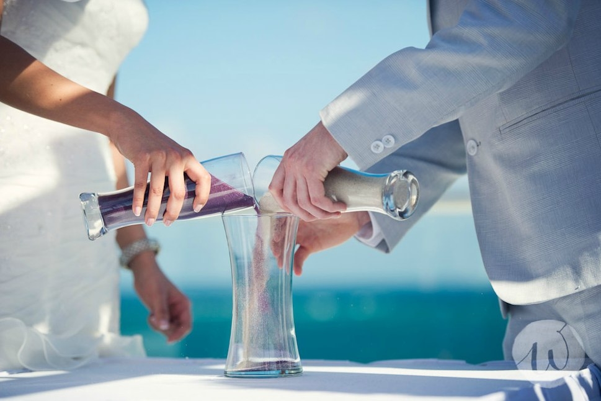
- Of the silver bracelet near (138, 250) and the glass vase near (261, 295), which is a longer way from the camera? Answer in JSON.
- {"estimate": "silver bracelet"}
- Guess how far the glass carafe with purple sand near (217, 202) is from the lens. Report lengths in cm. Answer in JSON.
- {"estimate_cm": 111.8}
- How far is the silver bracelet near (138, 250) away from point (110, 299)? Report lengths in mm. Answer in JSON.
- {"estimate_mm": 96}
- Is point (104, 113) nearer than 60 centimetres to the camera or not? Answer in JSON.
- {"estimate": false}
